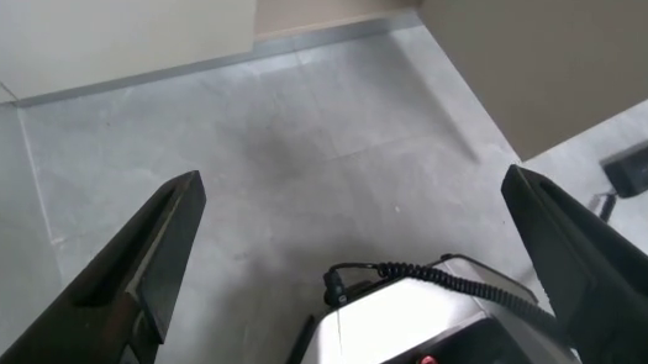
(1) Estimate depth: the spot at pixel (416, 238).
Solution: roughly 82.1 centimeters
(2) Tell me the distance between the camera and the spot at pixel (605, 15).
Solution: roughly 53.8 centimeters
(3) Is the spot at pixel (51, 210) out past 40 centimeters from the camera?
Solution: yes
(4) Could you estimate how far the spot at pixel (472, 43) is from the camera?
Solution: roughly 73.3 centimeters
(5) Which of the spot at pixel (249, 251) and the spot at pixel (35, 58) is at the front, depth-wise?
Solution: the spot at pixel (35, 58)
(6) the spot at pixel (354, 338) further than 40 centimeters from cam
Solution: yes
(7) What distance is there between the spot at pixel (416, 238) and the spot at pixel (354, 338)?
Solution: roughly 35.8 centimeters
